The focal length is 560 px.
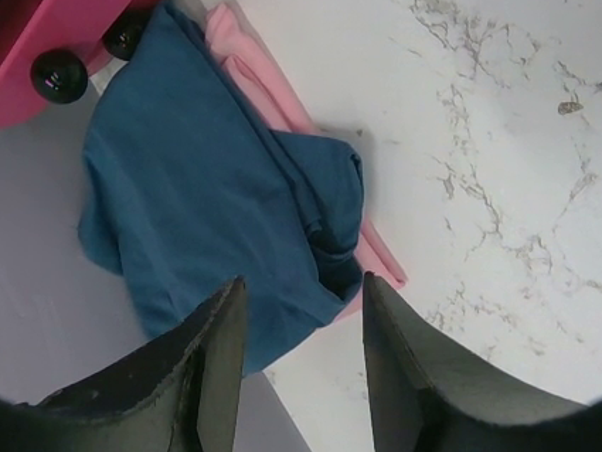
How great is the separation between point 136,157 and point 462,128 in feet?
0.740

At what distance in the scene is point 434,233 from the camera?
31.5cm

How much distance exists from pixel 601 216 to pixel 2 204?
0.403m

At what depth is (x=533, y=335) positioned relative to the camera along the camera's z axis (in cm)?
30.0

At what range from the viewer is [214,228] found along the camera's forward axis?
0.372m

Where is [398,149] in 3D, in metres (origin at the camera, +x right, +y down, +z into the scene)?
(0.055, -0.043, 0.311)

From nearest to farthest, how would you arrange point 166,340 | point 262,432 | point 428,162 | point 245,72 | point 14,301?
point 166,340 → point 428,162 → point 245,72 → point 14,301 → point 262,432

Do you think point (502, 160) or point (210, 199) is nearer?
point (502, 160)

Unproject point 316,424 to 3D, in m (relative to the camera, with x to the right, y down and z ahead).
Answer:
(0.012, 0.151, 0.424)

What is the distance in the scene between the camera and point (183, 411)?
0.075 metres

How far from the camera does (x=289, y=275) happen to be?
13.02 inches

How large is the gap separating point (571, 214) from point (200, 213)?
0.226m

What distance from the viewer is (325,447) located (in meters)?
0.425

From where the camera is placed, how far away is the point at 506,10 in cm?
25.7

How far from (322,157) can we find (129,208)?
0.558ft

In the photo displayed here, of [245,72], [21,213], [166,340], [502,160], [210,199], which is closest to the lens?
[166,340]

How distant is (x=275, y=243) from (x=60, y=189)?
0.225 metres

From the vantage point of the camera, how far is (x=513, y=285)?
0.976 ft

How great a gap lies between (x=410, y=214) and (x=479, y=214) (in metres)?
0.041

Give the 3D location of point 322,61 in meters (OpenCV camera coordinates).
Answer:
(0.012, -0.096, 0.322)

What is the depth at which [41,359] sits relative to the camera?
395 mm

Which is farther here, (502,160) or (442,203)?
(442,203)

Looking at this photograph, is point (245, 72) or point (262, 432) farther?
point (262, 432)
